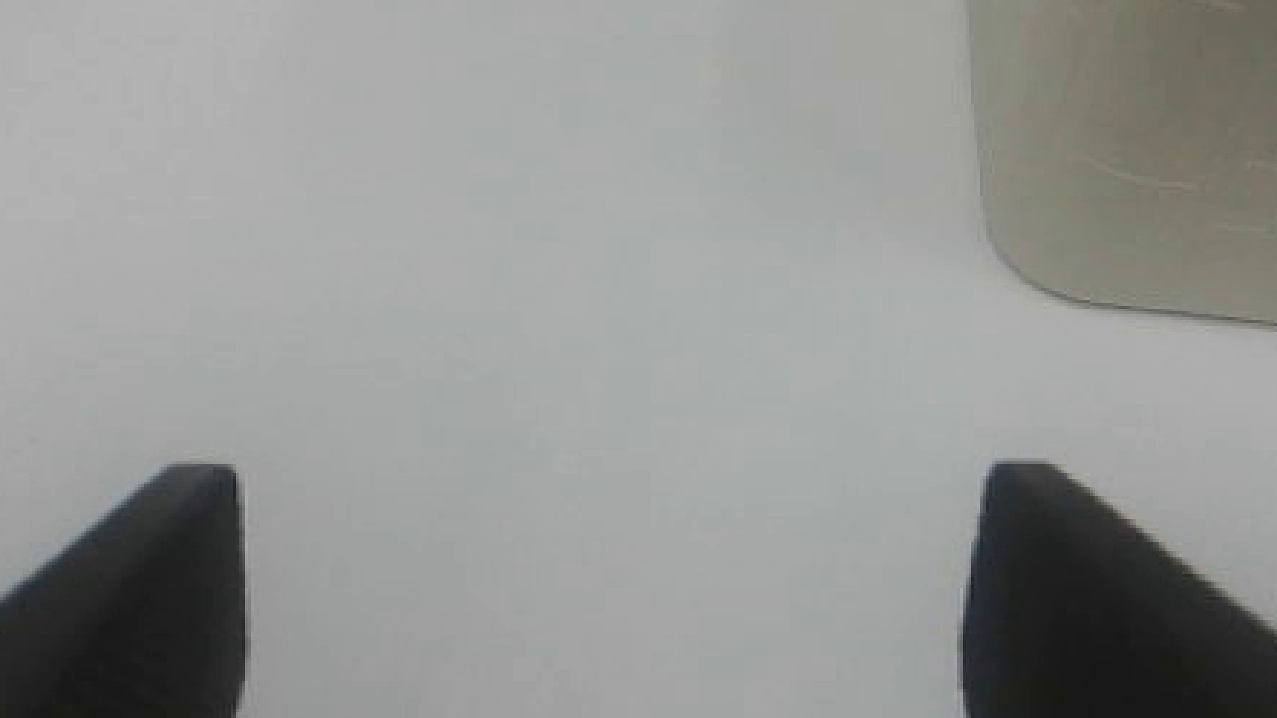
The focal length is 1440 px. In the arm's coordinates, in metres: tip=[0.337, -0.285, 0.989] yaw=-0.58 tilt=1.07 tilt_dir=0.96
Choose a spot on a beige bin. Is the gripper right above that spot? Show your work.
Beige bin: pixel (1255, 41)
Where the gripper would land: below the picture
Error right in the picture ≈ 0.169 m
Error up in the picture ≈ 0.199 m
Picture right, in the arm's axes = (cos(yaw), sin(yaw)) = (cos(-0.58), sin(-0.58)) = (0.836, -0.548)
Picture up, in the arm's axes = (-sin(yaw), cos(yaw)) = (0.548, 0.836)
Move = error right × picture right + error up × picture up = 0.169 × (0.836, -0.548) + 0.199 × (0.548, 0.836) = (0.250, 0.074) m
Goal = tip + move = (0.337, -0.285) + (0.250, 0.074) = (0.587, -0.211) m
Length of the move = √(0.250² + 0.074²) = 0.261 m
Lined up (within 0.02 m)? 0.261 ≥ 0.02, so no
